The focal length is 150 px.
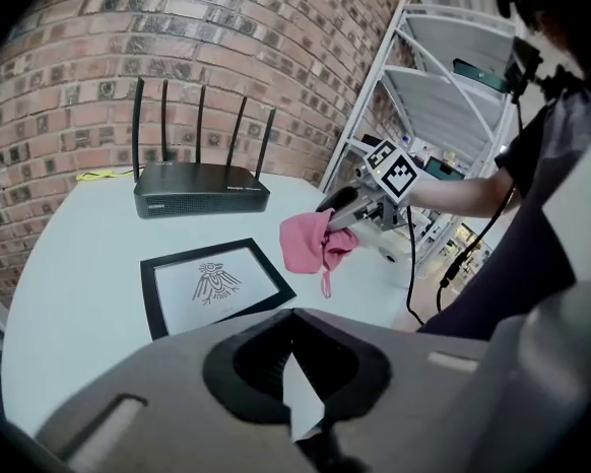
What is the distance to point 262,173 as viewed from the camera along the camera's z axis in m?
0.573

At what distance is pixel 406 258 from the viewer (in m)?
0.438

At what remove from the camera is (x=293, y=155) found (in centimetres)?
61.5

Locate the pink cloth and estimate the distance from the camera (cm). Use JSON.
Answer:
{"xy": [313, 242], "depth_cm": 25.4}

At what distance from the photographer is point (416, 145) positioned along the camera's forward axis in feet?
3.665

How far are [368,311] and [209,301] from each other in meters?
0.218

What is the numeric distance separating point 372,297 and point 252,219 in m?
0.263

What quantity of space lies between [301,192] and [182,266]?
464mm

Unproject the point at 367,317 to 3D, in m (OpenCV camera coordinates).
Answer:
(0.106, 0.120, 0.201)

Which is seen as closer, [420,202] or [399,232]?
[420,202]

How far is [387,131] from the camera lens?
874 mm

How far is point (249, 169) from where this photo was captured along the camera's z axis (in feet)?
1.761

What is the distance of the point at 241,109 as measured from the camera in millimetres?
307

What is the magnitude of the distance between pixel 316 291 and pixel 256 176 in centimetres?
32.4

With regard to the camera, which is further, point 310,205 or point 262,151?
point 310,205

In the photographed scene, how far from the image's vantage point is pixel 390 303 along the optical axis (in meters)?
0.239

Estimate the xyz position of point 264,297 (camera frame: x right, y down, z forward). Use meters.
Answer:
(-0.035, 0.069, 0.164)

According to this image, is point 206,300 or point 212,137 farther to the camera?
point 212,137
